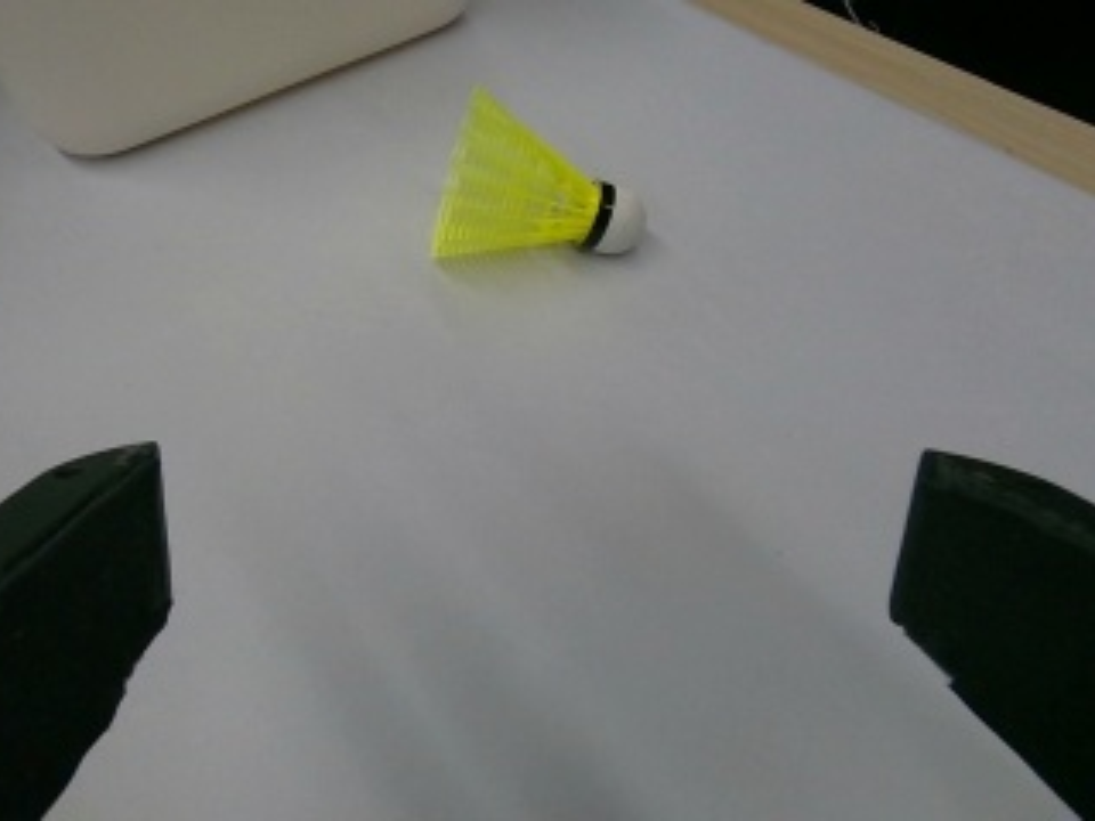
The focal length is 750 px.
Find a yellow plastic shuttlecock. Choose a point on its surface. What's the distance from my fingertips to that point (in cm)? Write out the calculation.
Where the fingertips would meet: pixel (512, 467), depth: about 11.2 cm
Yellow plastic shuttlecock: pixel (521, 200), depth: about 27.8 cm
Ahead = object depth - fingertip depth = 27.8 - 11.2 = 16.6 cm
Right of the fingertips: about 1.7 cm
Down from the fingertips: about -8.8 cm
Straight-line distance = sqrt(ahead^2 + right^2 + down^2) = sqrt(16.6^2 + 1.7^2 + (-8.8)^2) = 18.9 cm
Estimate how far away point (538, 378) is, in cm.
26.1
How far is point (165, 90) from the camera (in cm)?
33.1
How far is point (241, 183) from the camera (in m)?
0.33
